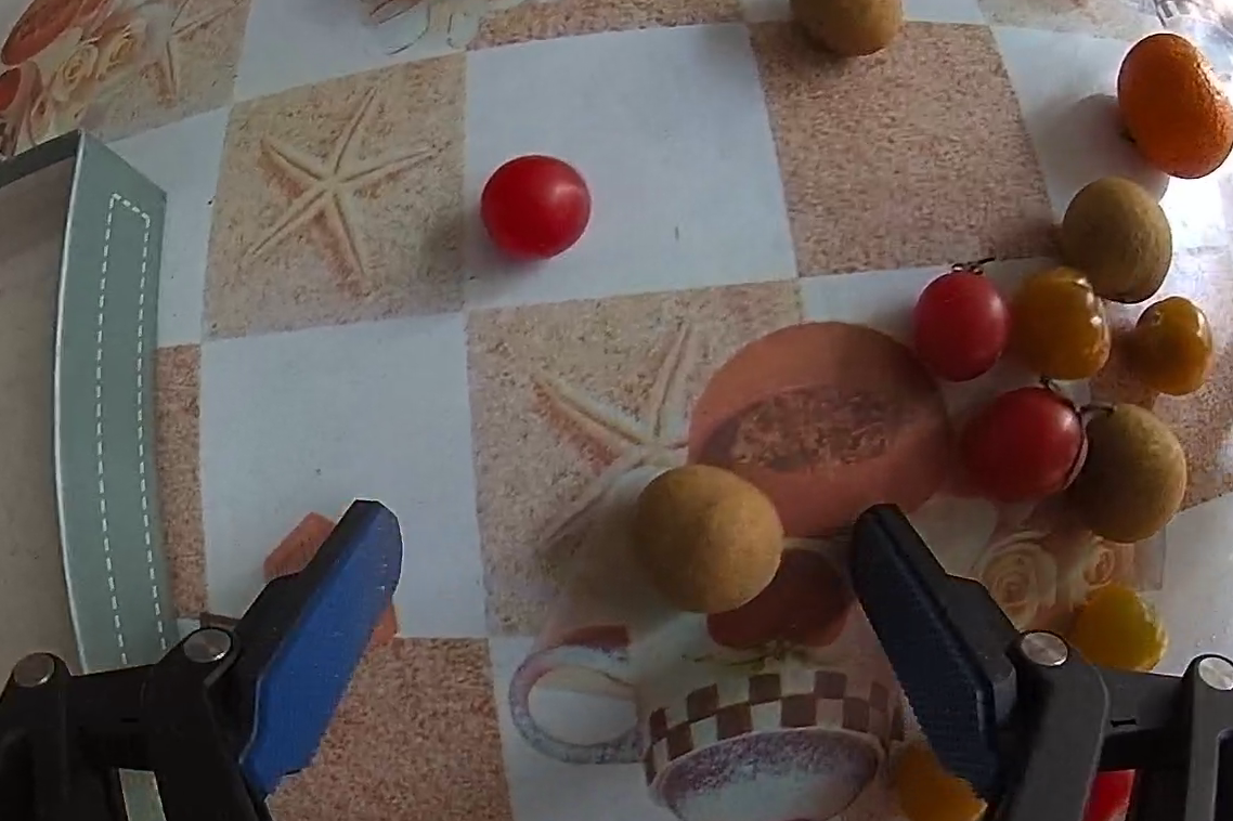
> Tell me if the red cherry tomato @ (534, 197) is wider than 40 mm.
No
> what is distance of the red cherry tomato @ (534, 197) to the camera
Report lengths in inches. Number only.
4.5
